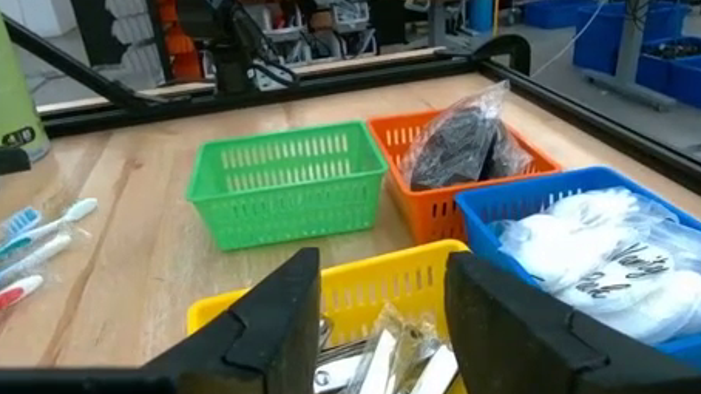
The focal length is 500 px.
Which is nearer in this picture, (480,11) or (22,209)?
(22,209)

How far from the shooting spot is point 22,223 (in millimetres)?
438

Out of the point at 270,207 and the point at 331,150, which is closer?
the point at 270,207

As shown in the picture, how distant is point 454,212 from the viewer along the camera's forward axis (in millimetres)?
354

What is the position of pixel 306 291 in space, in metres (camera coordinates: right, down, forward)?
(-0.007, 0.016, 0.084)

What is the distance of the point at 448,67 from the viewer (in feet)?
2.604

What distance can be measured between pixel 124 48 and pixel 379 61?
2462 millimetres

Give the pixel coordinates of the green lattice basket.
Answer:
(287, 180)

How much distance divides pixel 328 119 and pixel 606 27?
353.4 centimetres

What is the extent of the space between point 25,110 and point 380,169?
471 millimetres

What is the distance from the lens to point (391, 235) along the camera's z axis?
1.313ft

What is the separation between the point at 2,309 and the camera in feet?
1.170

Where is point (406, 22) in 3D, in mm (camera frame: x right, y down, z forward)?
(358, -1113, 3177)

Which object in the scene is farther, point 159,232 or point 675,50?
point 675,50

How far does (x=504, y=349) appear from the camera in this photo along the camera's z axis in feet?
0.256

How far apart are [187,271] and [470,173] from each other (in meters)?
0.224

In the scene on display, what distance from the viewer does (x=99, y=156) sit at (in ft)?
1.961

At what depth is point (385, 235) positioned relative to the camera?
40.1 centimetres
